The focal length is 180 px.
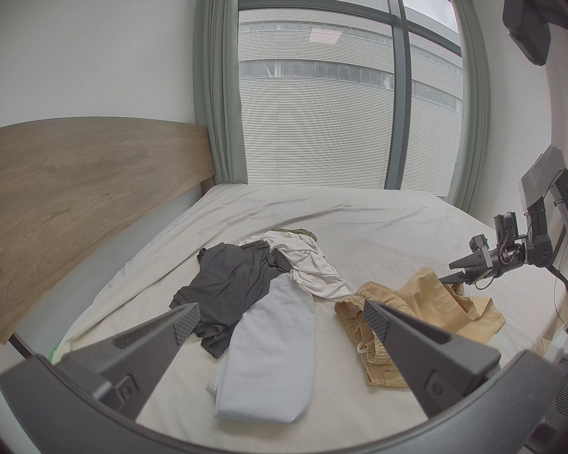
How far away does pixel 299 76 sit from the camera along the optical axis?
114.3cm

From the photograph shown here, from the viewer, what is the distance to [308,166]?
147.3 centimetres

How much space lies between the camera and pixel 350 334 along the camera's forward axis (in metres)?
0.326

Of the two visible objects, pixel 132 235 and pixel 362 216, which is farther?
pixel 362 216

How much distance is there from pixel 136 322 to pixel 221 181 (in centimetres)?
124.0

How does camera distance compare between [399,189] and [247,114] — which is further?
[399,189]

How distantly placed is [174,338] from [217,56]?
1.552 meters

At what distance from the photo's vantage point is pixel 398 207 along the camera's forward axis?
38.88 inches

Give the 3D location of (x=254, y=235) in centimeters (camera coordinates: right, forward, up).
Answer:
(-11.4, 67.8, -3.1)

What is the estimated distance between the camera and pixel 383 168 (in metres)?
1.512

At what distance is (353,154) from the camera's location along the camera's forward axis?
1.441m

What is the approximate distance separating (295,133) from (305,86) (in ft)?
1.357

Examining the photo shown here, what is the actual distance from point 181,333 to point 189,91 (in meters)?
1.496

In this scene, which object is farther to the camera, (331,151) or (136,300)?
(331,151)

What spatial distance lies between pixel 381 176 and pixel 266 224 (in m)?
1.368

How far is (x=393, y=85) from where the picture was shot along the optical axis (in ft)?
3.783

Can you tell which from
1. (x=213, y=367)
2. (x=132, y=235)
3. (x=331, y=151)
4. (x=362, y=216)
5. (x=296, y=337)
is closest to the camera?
(x=213, y=367)

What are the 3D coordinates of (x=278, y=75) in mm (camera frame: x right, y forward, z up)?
(-34, 1135, 1218)

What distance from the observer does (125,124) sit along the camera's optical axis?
43.8 centimetres

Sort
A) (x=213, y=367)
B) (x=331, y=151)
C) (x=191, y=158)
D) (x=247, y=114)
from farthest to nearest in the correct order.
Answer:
(x=331, y=151), (x=247, y=114), (x=191, y=158), (x=213, y=367)

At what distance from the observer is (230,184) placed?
4.394 feet

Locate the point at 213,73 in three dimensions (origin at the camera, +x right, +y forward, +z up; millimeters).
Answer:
(-498, 938, 1094)

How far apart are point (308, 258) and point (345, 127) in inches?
52.57
